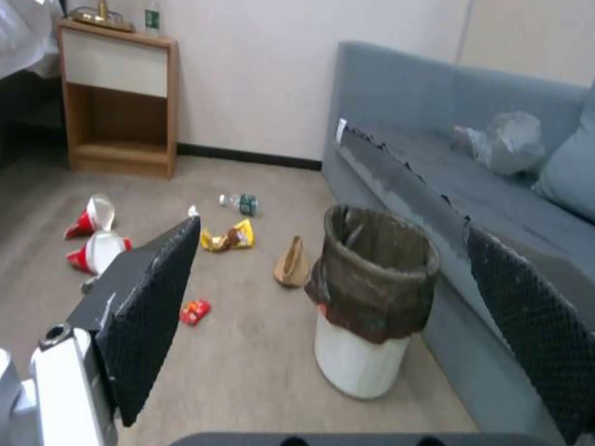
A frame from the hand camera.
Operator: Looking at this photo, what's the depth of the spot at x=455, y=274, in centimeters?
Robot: 73 centimeters
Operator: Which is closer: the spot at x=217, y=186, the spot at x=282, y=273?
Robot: The spot at x=282, y=273
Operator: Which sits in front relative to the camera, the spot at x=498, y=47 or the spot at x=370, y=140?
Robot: The spot at x=370, y=140
